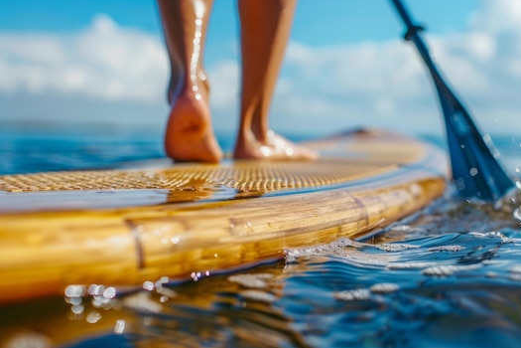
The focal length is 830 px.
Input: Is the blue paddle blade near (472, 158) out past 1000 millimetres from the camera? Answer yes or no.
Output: yes
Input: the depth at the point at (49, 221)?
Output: ~1140 millimetres
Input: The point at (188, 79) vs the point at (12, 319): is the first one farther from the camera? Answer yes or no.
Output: yes
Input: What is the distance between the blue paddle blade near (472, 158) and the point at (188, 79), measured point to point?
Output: ~810 millimetres
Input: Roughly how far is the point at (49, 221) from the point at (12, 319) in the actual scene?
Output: ~140 millimetres
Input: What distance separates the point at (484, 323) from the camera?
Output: ~1167 millimetres
